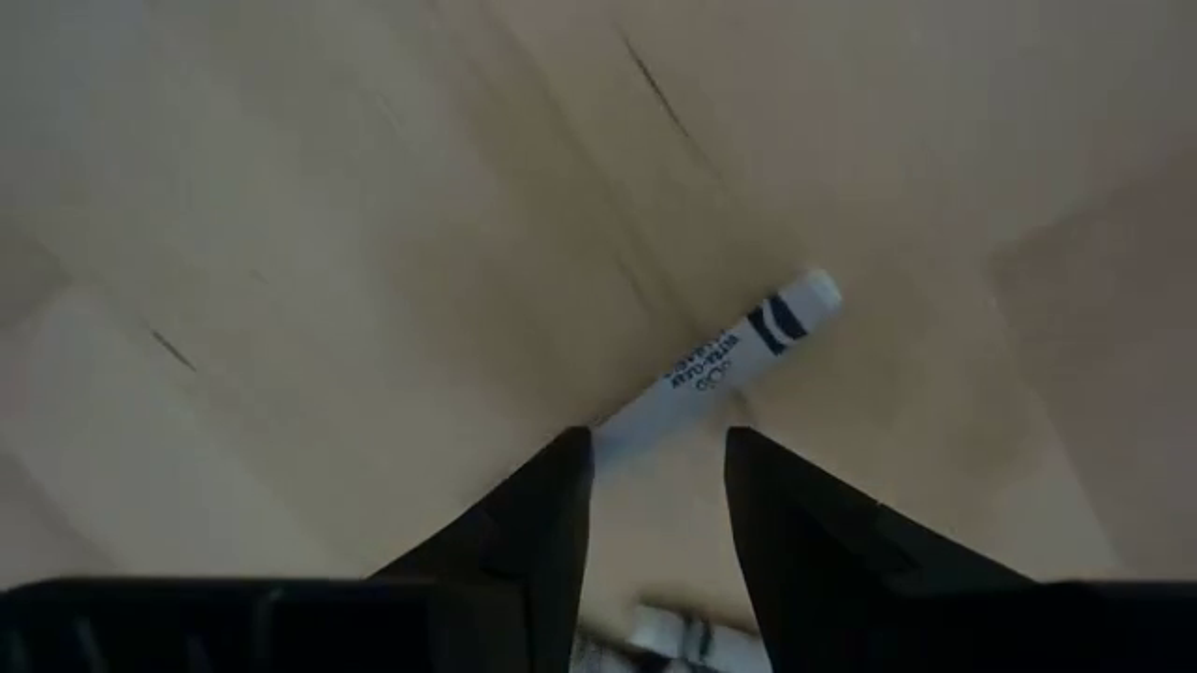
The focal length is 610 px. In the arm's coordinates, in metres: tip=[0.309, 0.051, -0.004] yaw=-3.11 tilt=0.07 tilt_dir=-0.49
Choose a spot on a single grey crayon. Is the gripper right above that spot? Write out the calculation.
Single grey crayon: pixel (735, 356)
Spot straight below the gripper: (662, 428)
Offset right in the image ≈ 0.012 m
Offset up in the image ≈ 0.015 m
Image right, in the arm's axes = (cos(yaw), sin(yaw)) = (cos(-3.11), sin(-3.11)) = (-1.000, -0.032)
Image up, in the arm's axes = (-sin(yaw), cos(yaw)) = (0.032, -1.000)
Move = offset right × image right + offset up × image up = 0.012 × (-1.000, -0.032) + 0.015 × (0.032, -1.000) = (-0.012, -0.015) m
Target = tip + move = (0.309, 0.051) + (-0.012, -0.015) = (0.297, 0.036) m
Length of the move = √((-0.012)² + (-0.015)²) = 0.019 m
Lined up (within 0.02 m)? 0.019 < 0.02, so yes
